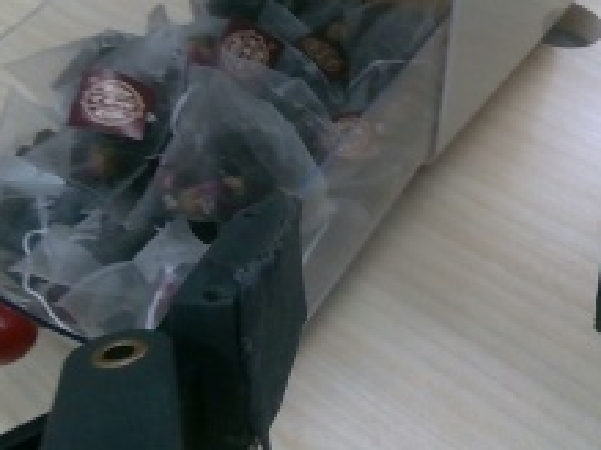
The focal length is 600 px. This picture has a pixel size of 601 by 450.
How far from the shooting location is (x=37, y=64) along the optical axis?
8.25 inches

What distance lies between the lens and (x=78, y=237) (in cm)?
18.1

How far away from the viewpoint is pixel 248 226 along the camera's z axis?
93 millimetres

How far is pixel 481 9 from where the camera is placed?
0.615 ft

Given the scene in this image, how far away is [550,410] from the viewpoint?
0.592ft

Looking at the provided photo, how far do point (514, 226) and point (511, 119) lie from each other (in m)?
0.062

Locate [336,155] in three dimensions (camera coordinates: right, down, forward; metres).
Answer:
(0.010, -0.019, 0.162)

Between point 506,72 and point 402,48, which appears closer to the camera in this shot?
point 402,48

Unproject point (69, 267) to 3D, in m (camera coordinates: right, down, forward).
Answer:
(-0.060, 0.011, 0.169)

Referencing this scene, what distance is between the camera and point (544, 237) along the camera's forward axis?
0.219 m

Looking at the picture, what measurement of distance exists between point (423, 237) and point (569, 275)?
56 mm

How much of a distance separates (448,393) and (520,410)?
0.075ft

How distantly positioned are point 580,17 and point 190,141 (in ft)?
0.820

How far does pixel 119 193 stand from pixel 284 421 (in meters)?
0.084

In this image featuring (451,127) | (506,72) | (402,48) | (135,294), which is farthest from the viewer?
(506,72)

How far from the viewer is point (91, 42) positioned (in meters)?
0.213

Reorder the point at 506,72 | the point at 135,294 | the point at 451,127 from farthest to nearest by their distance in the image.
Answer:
the point at 506,72, the point at 451,127, the point at 135,294

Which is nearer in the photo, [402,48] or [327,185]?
[327,185]

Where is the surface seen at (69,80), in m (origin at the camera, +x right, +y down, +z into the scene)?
(-0.076, -0.049, 0.212)

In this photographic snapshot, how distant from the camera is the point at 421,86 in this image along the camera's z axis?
0.596 ft

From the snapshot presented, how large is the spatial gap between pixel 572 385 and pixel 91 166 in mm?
162

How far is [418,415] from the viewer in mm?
184

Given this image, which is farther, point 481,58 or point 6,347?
point 481,58
